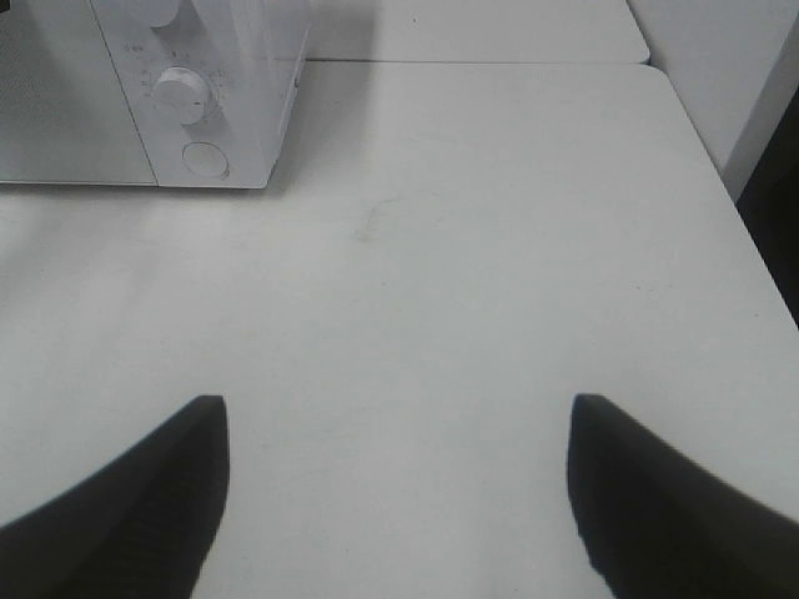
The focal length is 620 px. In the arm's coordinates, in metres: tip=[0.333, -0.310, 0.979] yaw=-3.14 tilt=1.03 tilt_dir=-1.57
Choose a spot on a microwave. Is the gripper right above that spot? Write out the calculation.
Microwave: at (126, 92)
Going straight down, the gripper lands: below the picture
Error right in the picture ≈ -0.194 m
Error up in the picture ≈ 0.345 m
Picture right, in the arm's axes = (cos(yaw), sin(yaw)) = (cos(-3.14), sin(-3.14)) = (-1.000, -0.002)
Picture up, in the arm's axes = (-sin(yaw), cos(yaw)) = (0.002, -1.000)
Move = error right · picture right + error up · picture up = -0.194 · (-1.000, -0.002) + 0.345 · (0.002, -1.000) = (0.195, -0.345) m
New position = tip + move = (0.333, -0.310) + (0.195, -0.345) = (0.528, -0.655) m
Distance to move = √(0.195² + (-0.345)²) = 0.396 m
Lined up (within 0.02 m)? 0.396 ≥ 0.02, so no
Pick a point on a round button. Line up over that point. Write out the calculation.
Round button: at (181, 92)
Going straight down, the gripper lands: below the picture
Error right in the picture ≈ -0.147 m
Error up in the picture ≈ 0.328 m
Picture right, in the arm's axes = (cos(yaw), sin(yaw)) = (cos(-3.14), sin(-3.14)) = (-1.000, -0.002)
Picture up, in the arm's axes = (-sin(yaw), cos(yaw)) = (0.002, -1.000)
Move = error right · picture right + error up · picture up = -0.147 · (-1.000, -0.002) + 0.328 · (0.002, -1.000) = (0.148, -0.328) m
New position = tip + move = (0.333, -0.310) + (0.148, -0.328) = (0.481, -0.638) m
Distance to move = √(0.148² + (-0.328)²) = 0.360 m
Lined up before moving (within 0.02 m)? 0.360 ≥ 0.02, so no
